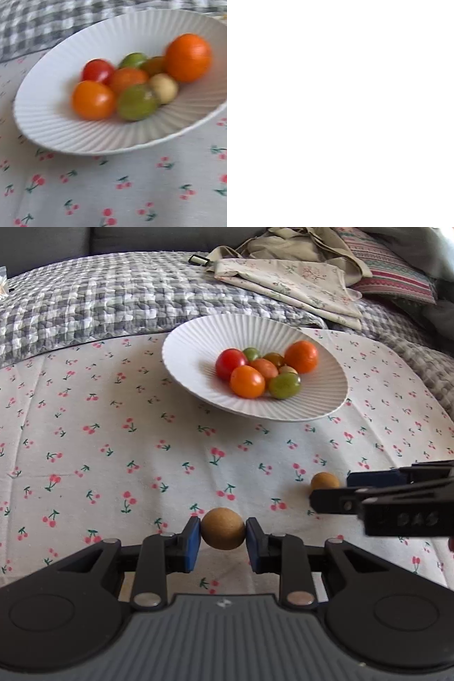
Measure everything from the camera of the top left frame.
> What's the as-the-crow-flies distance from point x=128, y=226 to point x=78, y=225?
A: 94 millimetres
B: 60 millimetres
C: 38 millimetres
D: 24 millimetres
C
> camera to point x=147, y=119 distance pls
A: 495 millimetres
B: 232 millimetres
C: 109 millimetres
B
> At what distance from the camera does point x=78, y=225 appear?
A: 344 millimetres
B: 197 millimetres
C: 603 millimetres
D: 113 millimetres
B
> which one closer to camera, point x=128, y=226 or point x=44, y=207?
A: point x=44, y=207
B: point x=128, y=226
B
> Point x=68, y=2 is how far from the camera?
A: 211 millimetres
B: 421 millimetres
B
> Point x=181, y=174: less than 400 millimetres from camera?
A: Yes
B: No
A
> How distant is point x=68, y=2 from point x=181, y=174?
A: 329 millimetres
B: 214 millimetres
A
